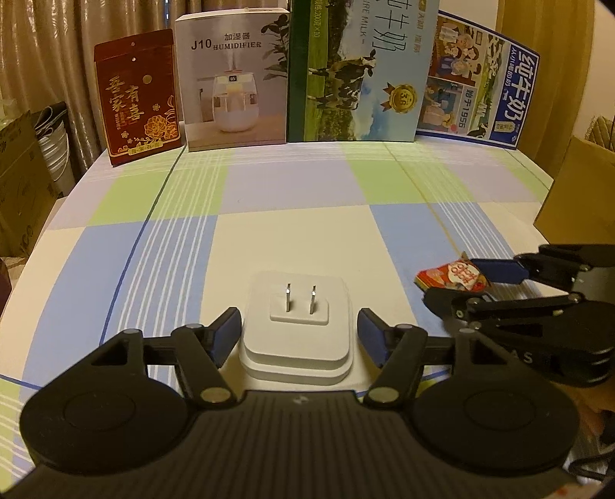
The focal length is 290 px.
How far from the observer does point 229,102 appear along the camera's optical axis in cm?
31.2

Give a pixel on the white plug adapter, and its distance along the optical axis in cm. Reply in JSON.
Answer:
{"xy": [296, 330], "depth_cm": 14.0}

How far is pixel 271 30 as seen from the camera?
259mm

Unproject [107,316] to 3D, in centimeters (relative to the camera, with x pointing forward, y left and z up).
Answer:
(16.7, 13.8, -5.3)

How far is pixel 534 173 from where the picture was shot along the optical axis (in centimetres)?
38.1

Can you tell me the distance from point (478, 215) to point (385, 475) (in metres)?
0.306

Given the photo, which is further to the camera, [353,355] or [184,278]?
[184,278]

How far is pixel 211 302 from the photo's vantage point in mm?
185

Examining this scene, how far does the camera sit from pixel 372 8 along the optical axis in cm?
25.1

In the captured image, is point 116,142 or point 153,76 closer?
point 153,76

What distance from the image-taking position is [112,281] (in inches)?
7.47

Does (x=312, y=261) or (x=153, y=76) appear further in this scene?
(x=153, y=76)

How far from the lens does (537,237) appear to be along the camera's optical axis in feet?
0.827

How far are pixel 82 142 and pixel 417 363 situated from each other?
1466mm

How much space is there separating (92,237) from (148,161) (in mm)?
144

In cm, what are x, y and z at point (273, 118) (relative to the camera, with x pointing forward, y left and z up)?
(34.0, 3.4, 15.9)

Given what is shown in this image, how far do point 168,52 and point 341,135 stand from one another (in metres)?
0.256

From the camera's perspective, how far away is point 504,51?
1.032ft
